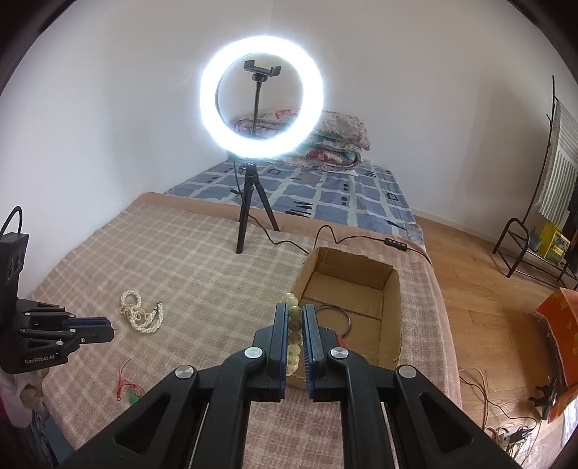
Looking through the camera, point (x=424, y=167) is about 1372 mm away.
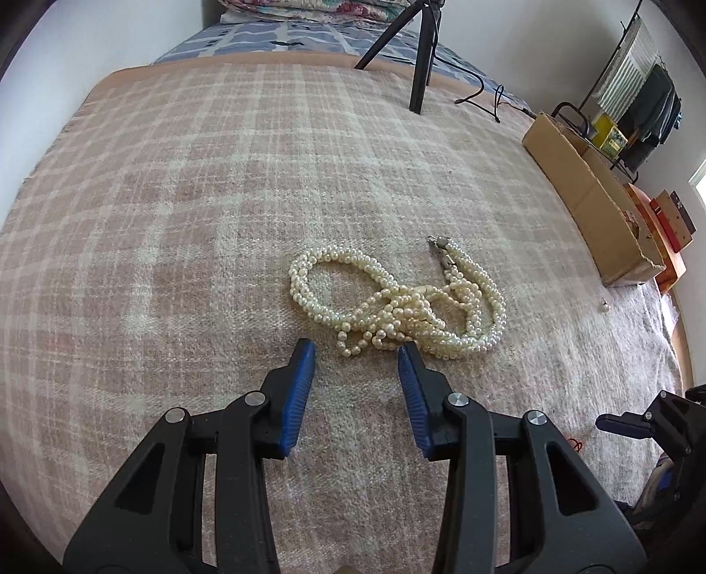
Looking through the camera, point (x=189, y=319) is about 112 mm away.
